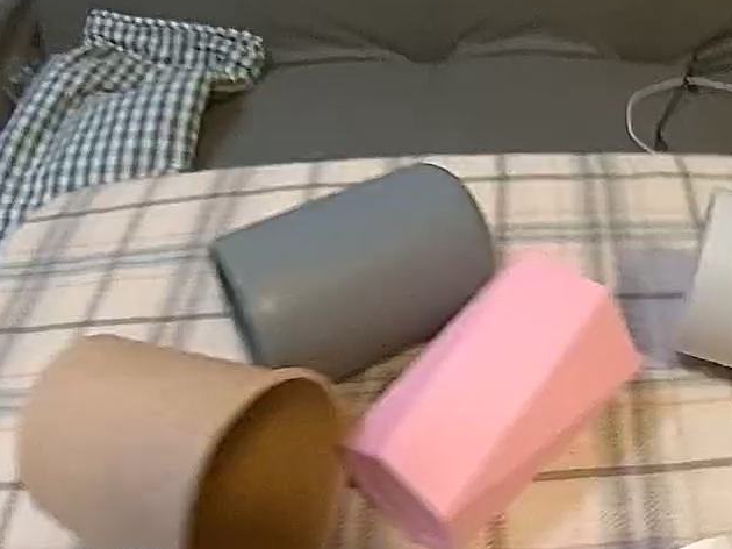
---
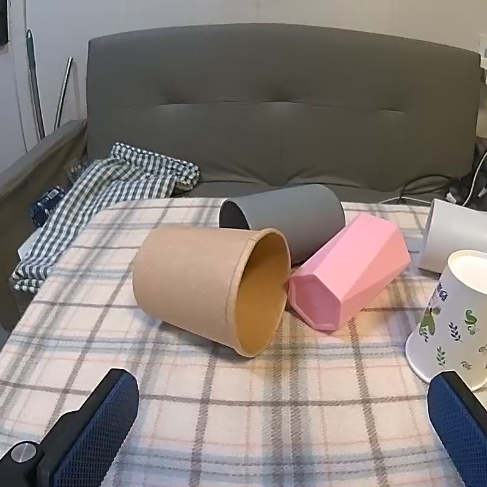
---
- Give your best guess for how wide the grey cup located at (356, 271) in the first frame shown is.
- about 6.7 cm
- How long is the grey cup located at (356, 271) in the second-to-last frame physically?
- about 10.3 cm
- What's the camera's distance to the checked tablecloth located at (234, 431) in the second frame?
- about 21.0 cm
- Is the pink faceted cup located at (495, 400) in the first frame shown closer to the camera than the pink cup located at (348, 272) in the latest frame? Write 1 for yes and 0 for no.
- 1
